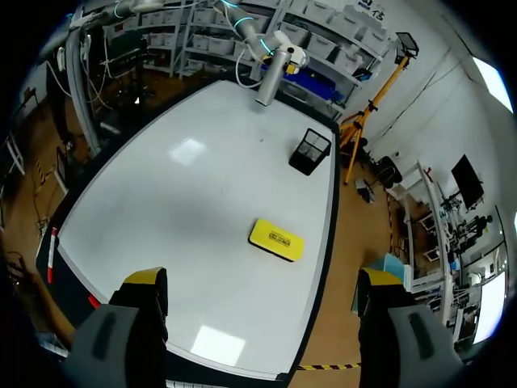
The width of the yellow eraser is 5 cm.
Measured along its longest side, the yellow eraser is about 11 cm.
